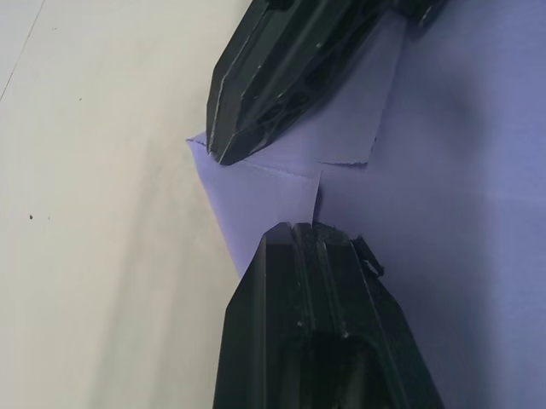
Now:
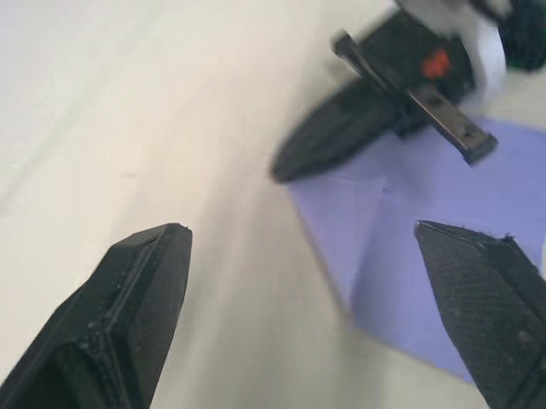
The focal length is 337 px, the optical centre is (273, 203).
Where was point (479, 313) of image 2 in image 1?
on the gripper
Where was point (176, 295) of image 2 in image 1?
on the gripper
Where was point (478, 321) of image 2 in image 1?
on the gripper
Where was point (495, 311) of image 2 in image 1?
on the gripper
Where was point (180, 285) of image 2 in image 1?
on the gripper
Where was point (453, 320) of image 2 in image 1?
on the gripper
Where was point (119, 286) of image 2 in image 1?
on the gripper
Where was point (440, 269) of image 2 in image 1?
on the gripper
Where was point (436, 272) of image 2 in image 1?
on the gripper
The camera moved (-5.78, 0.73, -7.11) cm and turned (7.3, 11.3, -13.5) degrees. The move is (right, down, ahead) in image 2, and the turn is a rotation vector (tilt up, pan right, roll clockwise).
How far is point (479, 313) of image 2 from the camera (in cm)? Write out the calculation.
Match in image 1: it moves with the camera, so can't triangulate
Depth by eye ≈ 6.9 cm
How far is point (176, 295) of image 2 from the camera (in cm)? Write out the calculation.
Match in image 1: it moves with the camera, so can't triangulate
Depth by eye ≈ 8.5 cm
